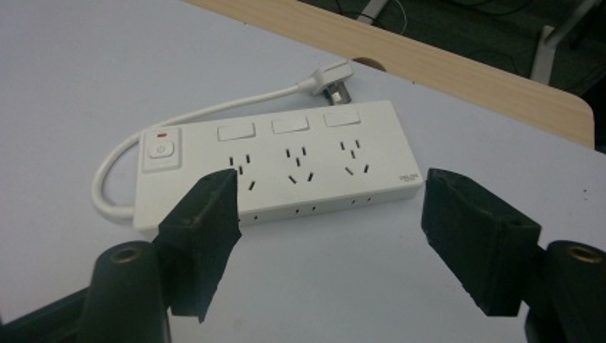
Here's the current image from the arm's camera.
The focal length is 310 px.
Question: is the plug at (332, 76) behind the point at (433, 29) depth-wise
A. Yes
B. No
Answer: B

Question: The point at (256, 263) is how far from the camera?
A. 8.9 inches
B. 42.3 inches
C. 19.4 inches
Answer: A

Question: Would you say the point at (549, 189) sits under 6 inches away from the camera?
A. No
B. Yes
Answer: A

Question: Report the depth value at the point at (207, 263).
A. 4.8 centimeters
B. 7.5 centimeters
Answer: B

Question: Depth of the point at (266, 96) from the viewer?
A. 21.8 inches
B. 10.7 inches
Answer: B

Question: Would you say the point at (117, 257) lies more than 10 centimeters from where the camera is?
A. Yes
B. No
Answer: B

